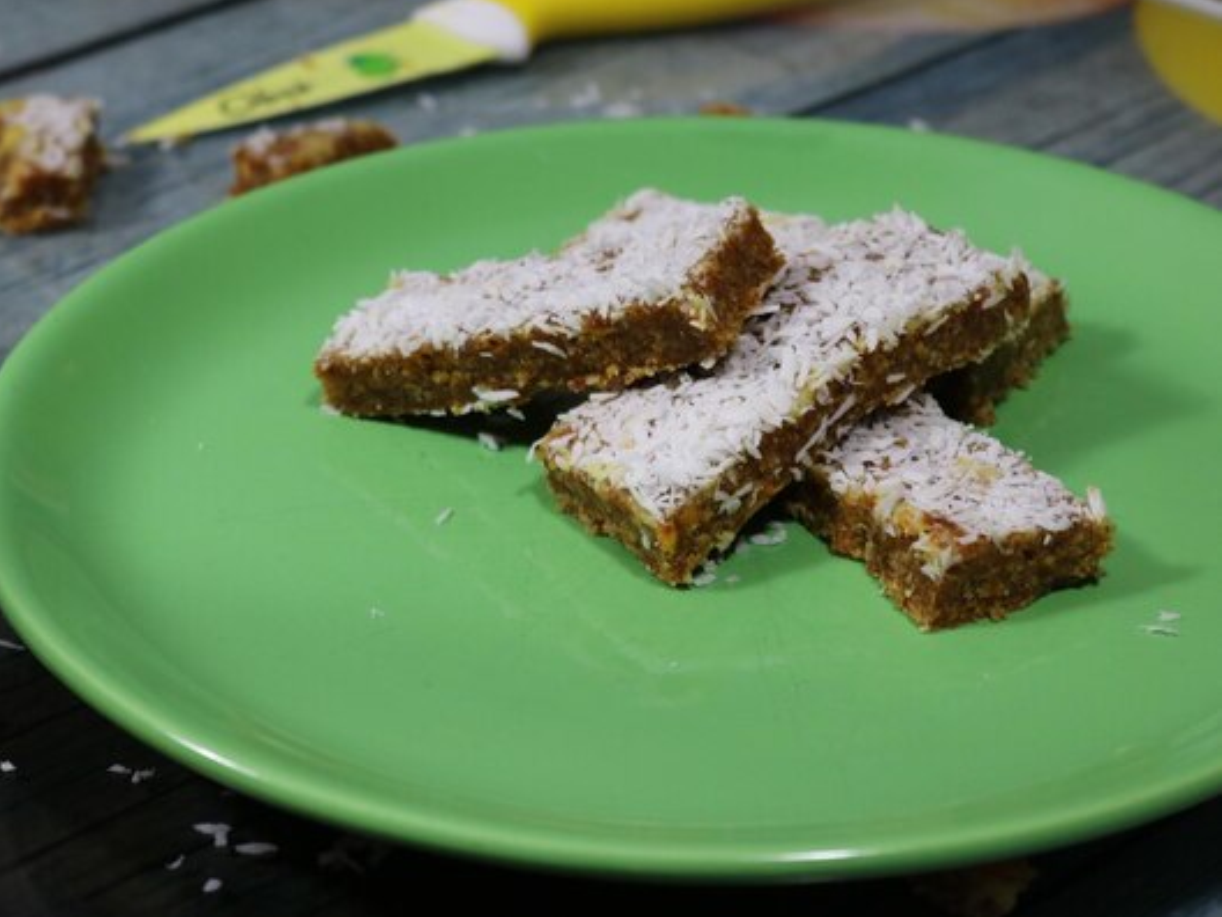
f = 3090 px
Q1. What's the depth to the surface at <246, 260>? Use mm. Answer in a sentence.
A1. The z-distance from the camera to the surface at <246, 260> is 652 millimetres.

Q2. How far is it from the oat crumb piece near <304, 149> over to the surface at <163, 258>? Use mm. Answer in a sentence.
A2. The segment joining the oat crumb piece near <304, 149> and the surface at <163, 258> has a length of 101 millimetres.

Q3. The surface at <126, 59> and the surface at <123, 142>: distance? Use mm. Answer in a sentence.
A3. The estimated distance from the surface at <123, 142> to the surface at <126, 59> is 59 millimetres.

Q4. depth of the oat crumb piece near <304, 149>
Use mm. Answer in a sentence.
A4. The camera is separated from the oat crumb piece near <304, 149> by 734 millimetres.

Q5. The surface at <123, 142> vs the surface at <163, 258>: is the first one nearer the camera? Write 1 for yes and 0 for no.
A5. 0

